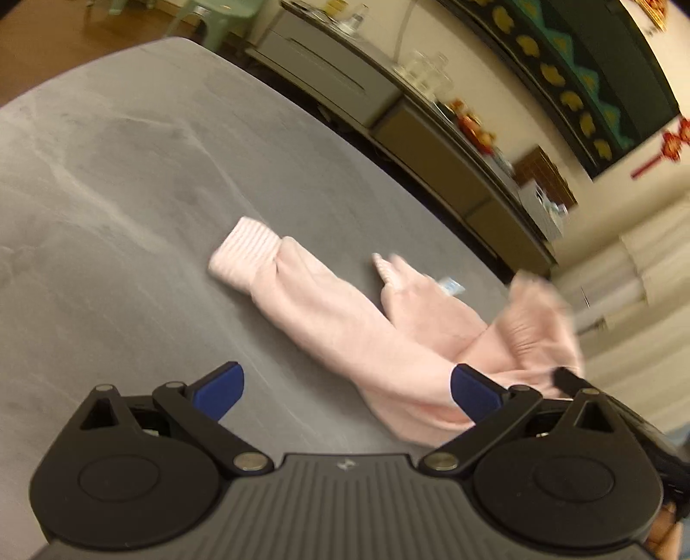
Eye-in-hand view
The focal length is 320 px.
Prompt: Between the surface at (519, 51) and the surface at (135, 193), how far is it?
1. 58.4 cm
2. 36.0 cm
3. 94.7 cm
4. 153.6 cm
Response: 4

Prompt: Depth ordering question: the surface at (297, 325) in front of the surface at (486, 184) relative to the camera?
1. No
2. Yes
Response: 2

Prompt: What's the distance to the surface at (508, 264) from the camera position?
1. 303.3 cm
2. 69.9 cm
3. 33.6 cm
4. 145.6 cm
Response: 4

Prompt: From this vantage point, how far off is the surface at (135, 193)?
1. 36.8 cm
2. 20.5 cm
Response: 2

